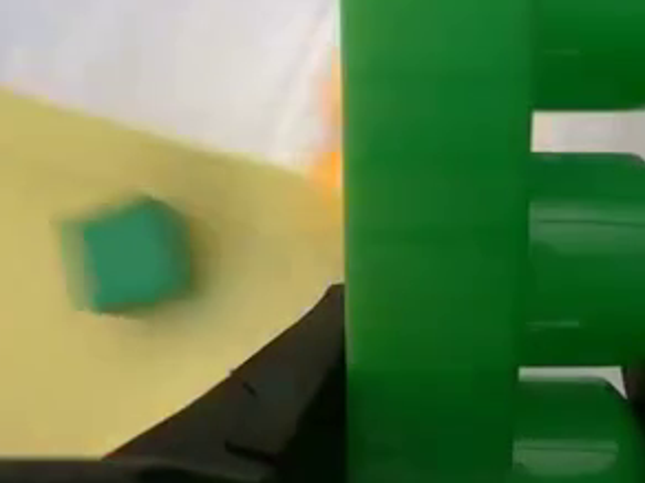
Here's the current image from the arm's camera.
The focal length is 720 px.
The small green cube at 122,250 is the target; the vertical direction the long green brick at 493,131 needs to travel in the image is down.
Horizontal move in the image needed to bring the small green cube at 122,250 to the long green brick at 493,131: right.
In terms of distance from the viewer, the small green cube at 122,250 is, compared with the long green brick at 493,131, farther.
